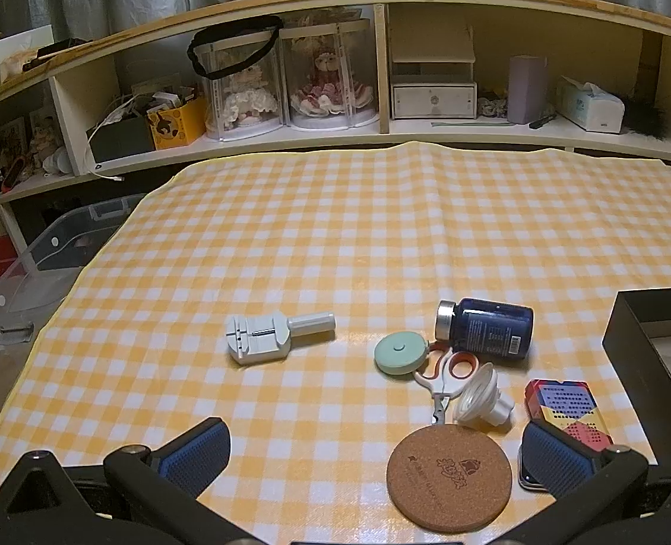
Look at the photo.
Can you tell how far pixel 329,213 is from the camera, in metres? 0.623 metres from the camera.
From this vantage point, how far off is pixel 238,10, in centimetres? 67.0 centimetres, roughly.
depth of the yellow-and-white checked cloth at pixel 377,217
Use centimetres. Around 60.8 centimetres.
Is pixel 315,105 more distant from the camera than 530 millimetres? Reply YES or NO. YES
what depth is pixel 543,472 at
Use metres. Around 0.109 metres.
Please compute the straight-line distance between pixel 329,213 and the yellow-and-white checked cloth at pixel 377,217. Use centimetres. It's about 6.8 centimetres.
